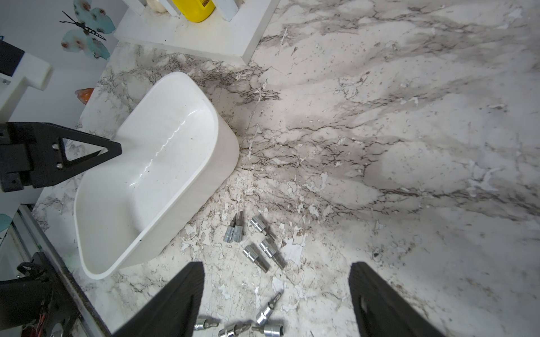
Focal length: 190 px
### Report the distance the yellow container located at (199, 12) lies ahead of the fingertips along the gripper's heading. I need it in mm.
roughly 333 millimetres

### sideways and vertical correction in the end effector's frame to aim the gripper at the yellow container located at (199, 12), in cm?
12.5 centimetres to the left, 16.5 centimetres up

